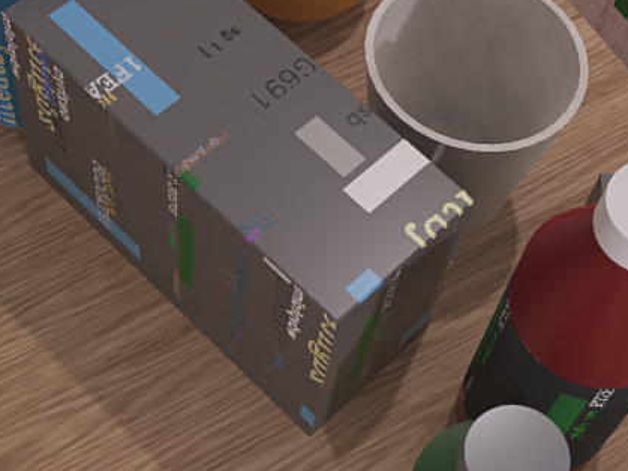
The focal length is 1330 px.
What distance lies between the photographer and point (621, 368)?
39.3 centimetres

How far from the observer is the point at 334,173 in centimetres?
43.0

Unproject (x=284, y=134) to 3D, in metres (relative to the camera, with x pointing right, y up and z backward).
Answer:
(-0.010, 0.033, -0.436)

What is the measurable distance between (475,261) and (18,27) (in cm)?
20.1

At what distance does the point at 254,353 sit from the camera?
478 mm

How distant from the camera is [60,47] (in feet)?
1.46

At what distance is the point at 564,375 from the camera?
1.333 ft

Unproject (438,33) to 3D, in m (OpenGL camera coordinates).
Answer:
(0.049, 0.079, -0.520)

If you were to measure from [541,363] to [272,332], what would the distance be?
9.4cm

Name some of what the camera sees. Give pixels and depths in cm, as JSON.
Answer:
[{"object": "cup", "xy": [475, 77], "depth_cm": 53.8}, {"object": "box", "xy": [233, 170], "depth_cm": 42.8}]

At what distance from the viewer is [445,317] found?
0.52 meters

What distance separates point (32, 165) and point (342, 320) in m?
0.18

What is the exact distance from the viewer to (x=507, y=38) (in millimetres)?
516

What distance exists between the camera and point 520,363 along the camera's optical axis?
0.42m

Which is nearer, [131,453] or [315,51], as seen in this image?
[131,453]

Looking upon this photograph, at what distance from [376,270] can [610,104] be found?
208 mm
